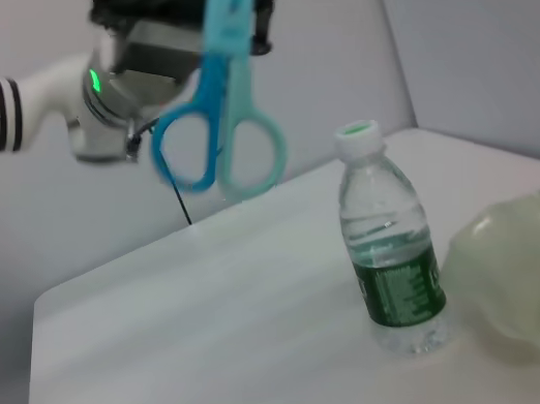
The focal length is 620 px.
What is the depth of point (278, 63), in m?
0.841
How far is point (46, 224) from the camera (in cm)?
83.8
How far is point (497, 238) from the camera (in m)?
0.502
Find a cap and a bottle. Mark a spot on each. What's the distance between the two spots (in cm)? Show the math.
Cap: at (359, 140), depth ≈ 41.9 cm
Bottle: at (382, 213), depth ≈ 43.5 cm
Difference across the image ≈ 5.2 cm
Depth difference = 43.5 - 41.9 = 1.6 cm
Total distance = √(difference across the image² + depth difference²) = √(5.2² + 1.6²) = 5.4 cm
